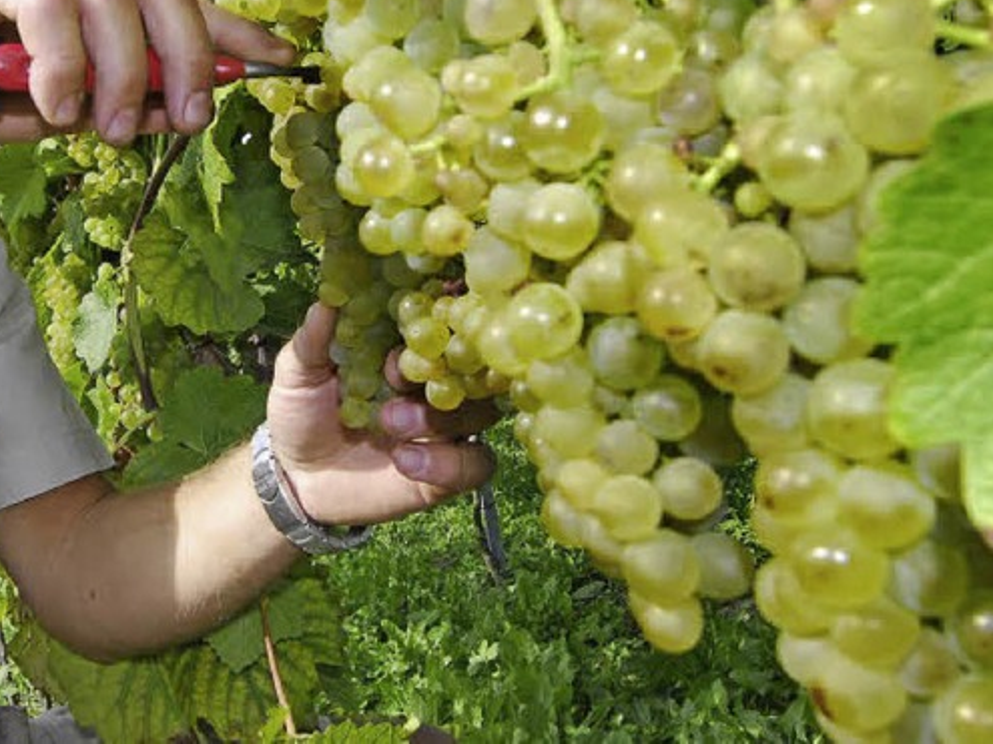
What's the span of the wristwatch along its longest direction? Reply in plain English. The overall length of the wristwatch works out to 7.9 centimetres.
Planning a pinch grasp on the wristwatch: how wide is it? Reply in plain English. Measured across, the wristwatch comes to 1.8 centimetres.
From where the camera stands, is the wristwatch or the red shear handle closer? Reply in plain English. In the comparison between the wristwatch and the red shear handle, the closer to the camera is the red shear handle.
